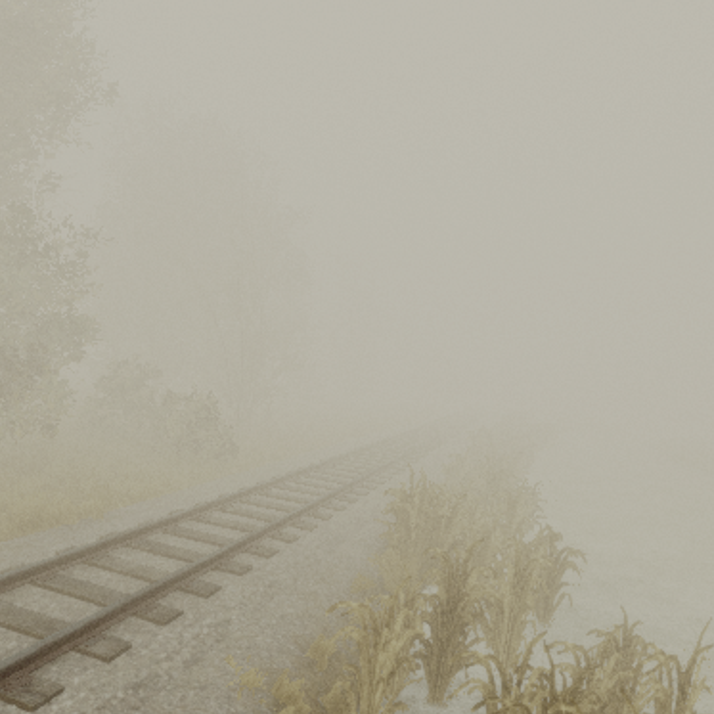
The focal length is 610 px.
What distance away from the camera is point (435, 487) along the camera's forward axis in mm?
12659

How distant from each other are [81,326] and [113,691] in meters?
13.6

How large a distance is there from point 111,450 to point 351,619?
1260cm

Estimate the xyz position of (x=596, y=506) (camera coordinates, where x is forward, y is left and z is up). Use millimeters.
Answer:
(23571, -8654, -5633)

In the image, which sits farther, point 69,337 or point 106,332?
point 106,332

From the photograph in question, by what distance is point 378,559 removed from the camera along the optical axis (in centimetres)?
1048

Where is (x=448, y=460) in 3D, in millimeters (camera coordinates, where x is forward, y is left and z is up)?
(25036, -3535, -4255)

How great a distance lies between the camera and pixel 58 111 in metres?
16.7

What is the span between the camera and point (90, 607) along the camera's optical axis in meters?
6.61

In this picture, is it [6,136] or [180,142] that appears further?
[180,142]

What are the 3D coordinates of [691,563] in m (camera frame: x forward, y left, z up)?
(16.83, -8.59, -5.48)

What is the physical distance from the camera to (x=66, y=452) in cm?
1601

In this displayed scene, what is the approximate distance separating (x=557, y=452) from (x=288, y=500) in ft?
104

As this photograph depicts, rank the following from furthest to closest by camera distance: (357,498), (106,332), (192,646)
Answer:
(106,332) → (357,498) → (192,646)

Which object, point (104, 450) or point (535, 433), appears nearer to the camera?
point (104, 450)

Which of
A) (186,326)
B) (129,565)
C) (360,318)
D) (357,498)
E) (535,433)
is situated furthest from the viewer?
(360,318)

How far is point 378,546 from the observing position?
11422 millimetres

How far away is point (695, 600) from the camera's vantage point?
13565 millimetres

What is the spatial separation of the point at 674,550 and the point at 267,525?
1321 centimetres

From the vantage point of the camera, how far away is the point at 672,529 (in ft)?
69.5

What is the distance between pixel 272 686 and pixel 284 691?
23 cm

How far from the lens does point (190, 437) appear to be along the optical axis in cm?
1927

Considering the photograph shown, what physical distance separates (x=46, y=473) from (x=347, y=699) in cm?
1110
